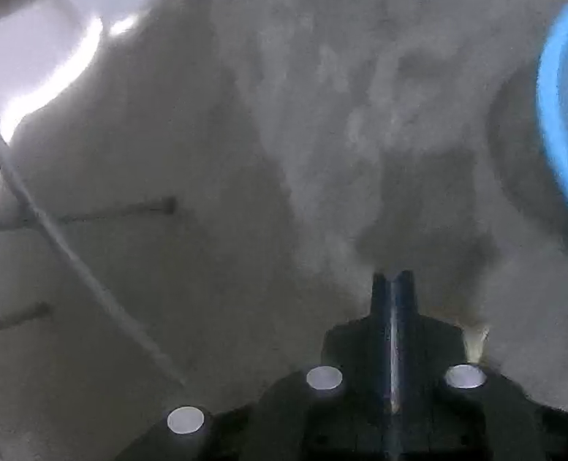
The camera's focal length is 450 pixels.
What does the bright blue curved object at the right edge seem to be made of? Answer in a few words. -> Probably plastic
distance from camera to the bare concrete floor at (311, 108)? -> 0.578 meters.
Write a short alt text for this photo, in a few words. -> Black gripper over a grey surface
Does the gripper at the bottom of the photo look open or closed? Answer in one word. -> Closed
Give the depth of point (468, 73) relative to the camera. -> 0.489 meters.
